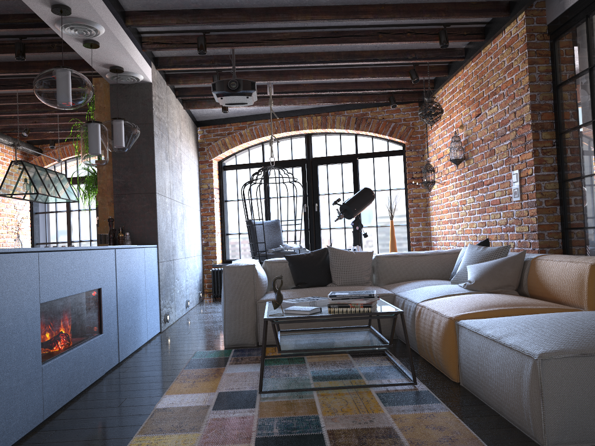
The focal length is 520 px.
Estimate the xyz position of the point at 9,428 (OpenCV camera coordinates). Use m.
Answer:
(-1.20, 0.84, 2.14)

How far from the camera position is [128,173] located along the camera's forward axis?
4.95m

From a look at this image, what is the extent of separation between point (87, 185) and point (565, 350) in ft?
14.9

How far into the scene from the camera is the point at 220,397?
272cm

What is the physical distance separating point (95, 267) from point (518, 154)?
3.44 metres

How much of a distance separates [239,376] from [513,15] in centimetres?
356

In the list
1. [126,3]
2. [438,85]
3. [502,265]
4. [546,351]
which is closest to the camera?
[546,351]

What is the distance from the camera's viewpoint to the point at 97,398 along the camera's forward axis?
2844mm

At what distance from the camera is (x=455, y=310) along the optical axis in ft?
9.69

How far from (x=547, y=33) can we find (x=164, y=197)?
3777mm

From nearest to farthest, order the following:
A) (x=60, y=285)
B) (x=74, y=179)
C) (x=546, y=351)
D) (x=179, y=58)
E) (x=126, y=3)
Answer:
1. (x=546, y=351)
2. (x=60, y=285)
3. (x=126, y=3)
4. (x=179, y=58)
5. (x=74, y=179)

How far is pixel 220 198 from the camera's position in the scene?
8.05 m

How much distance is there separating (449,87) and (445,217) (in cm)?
152

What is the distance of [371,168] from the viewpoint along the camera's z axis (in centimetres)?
4501

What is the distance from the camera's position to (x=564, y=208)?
4035mm

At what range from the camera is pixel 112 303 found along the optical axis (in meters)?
3.55

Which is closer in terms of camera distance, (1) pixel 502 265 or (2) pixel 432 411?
(2) pixel 432 411

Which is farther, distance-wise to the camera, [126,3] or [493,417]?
[126,3]

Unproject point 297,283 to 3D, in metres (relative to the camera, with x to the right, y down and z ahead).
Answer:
(0.00, 0.51, 4.62)

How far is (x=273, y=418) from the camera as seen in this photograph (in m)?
2.35

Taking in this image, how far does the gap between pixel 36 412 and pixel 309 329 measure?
66.6 inches

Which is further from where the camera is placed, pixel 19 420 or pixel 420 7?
pixel 420 7

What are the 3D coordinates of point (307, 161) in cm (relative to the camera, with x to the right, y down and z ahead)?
(14, -97, 775)
